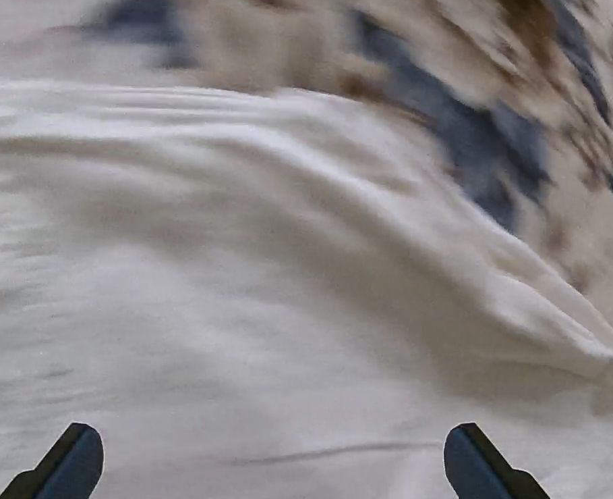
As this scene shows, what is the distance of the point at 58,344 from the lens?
0.149m

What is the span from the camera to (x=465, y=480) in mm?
88

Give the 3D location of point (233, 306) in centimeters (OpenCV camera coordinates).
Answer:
(-3.0, 2.4, 16.9)

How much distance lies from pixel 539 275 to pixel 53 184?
9.79 inches

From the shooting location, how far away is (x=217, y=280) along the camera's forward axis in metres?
0.169

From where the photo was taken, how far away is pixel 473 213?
0.200 meters

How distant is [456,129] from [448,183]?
31mm

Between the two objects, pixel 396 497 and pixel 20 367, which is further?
pixel 396 497

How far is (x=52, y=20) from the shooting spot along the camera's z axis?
0.532ft

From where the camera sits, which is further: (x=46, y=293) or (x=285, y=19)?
(x=285, y=19)

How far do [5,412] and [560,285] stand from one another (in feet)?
0.972

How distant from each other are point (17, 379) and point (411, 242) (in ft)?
0.627

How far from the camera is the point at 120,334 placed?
0.156 m

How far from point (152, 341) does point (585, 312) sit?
24.2cm

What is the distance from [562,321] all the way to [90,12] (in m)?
0.307

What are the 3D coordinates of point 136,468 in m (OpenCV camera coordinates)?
(-0.074, 0.094, 0.151)

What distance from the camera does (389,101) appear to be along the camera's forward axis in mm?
196

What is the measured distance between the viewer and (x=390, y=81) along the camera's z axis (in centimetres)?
19.7

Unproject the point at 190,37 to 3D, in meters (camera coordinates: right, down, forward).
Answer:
(-0.053, -0.104, 0.177)

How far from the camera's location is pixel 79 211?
6.17 inches
